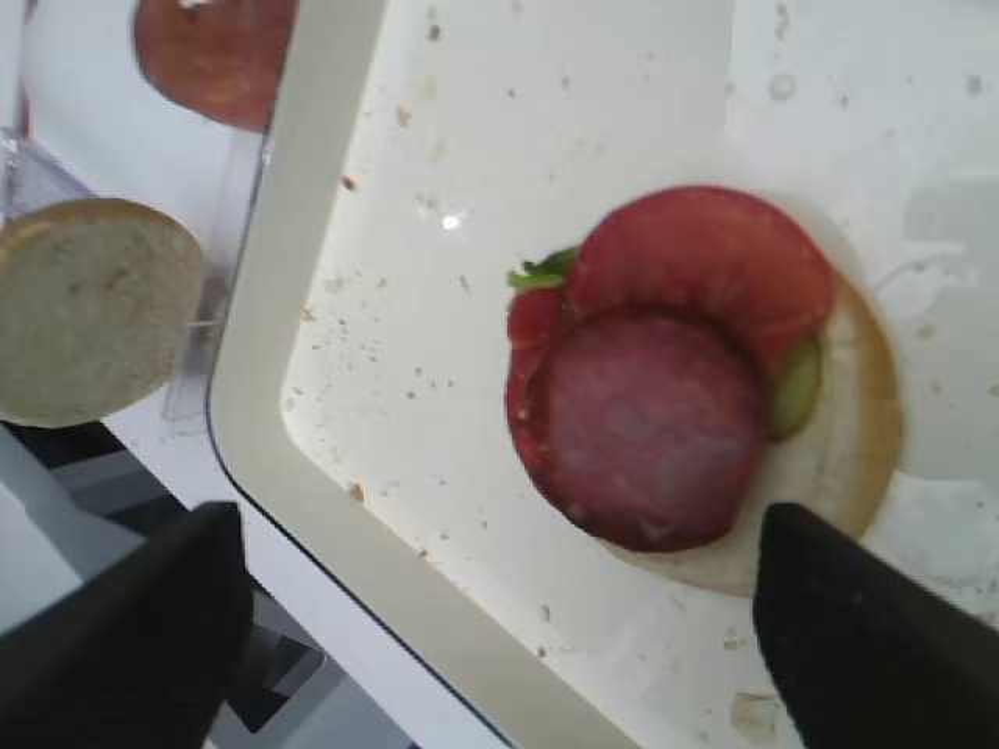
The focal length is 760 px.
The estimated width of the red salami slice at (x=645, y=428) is 0.060 m.
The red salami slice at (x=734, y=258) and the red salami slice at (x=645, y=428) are 0.040 m apart.
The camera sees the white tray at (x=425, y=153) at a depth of 0.225 m.
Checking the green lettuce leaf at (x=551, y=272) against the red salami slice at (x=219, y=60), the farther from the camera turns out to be the red salami slice.
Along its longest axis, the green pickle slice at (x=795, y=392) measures 0.025 m.
